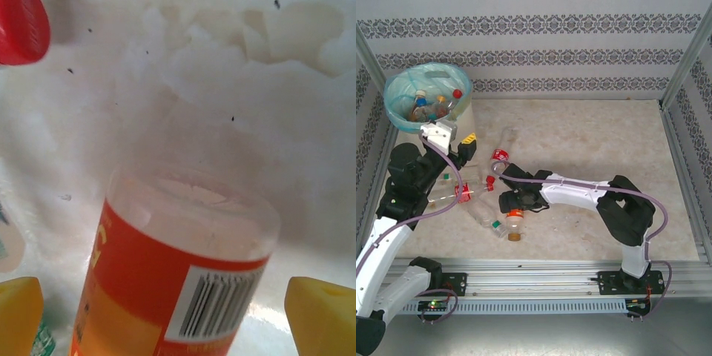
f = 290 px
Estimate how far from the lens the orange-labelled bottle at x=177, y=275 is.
approximately 76 mm

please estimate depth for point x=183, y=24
approximately 128 mm

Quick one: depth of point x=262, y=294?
approximately 133 mm

